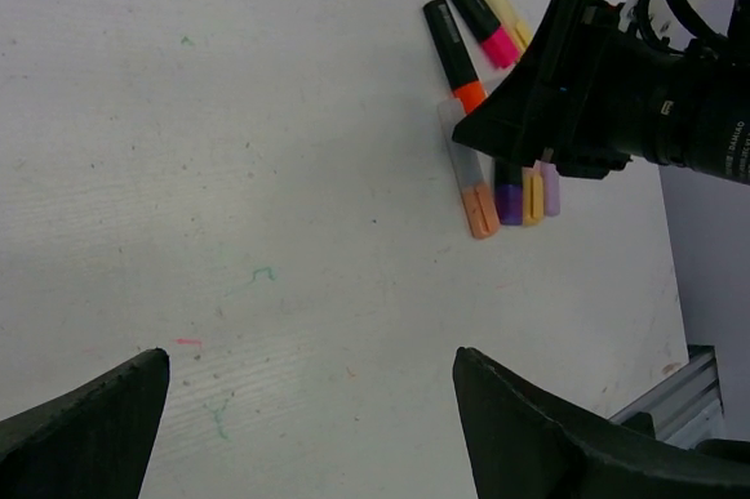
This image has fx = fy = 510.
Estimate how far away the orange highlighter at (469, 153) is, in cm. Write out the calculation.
Real span ≈ 19.4 cm
Edges: (447, 3), (482, 237)
Apparent span = √((482 − 447)² + (237 − 3)²) = 237 px
Distance from the camera = focal length × real span / apparent span = 510 × 19.4 / 237 = 41.7 cm
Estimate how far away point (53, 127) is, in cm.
25.6
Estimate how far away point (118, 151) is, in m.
0.273
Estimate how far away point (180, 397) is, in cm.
28.5
